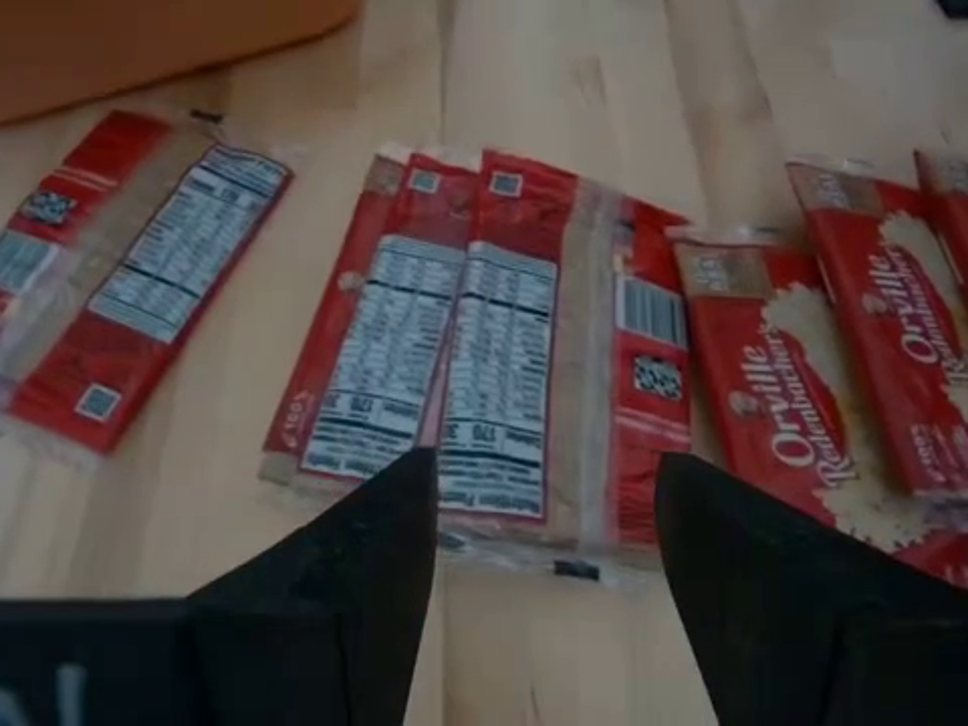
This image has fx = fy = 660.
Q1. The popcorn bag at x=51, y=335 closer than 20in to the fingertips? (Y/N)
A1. Y

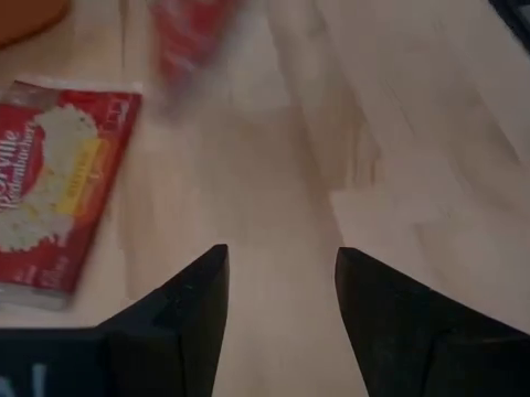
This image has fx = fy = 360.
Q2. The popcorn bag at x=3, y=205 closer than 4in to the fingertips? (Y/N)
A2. N

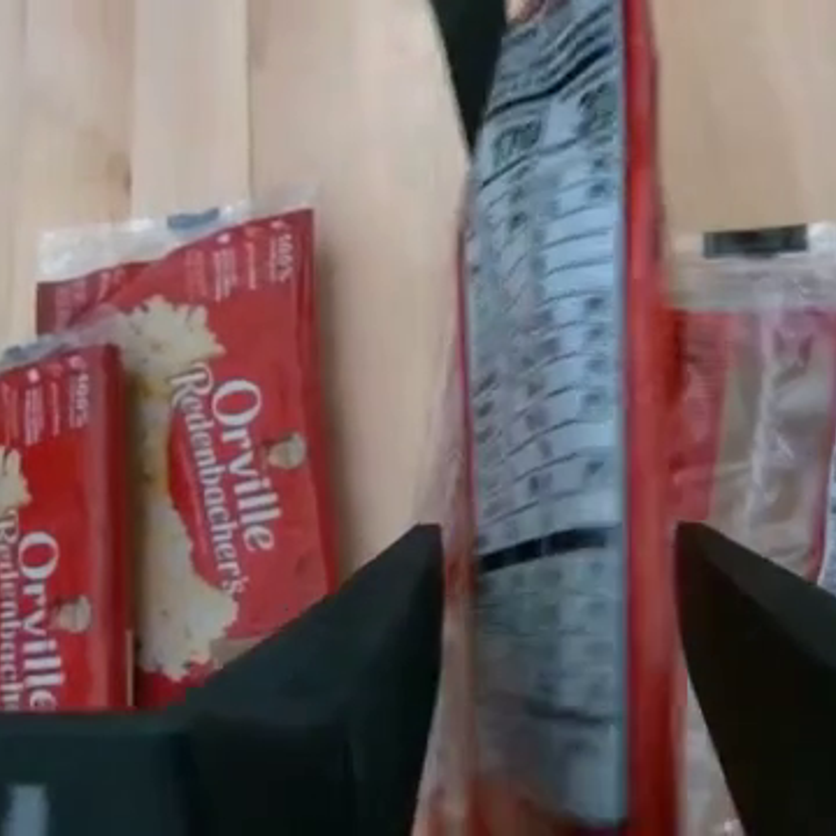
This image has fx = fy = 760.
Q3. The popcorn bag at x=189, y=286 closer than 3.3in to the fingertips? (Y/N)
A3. N

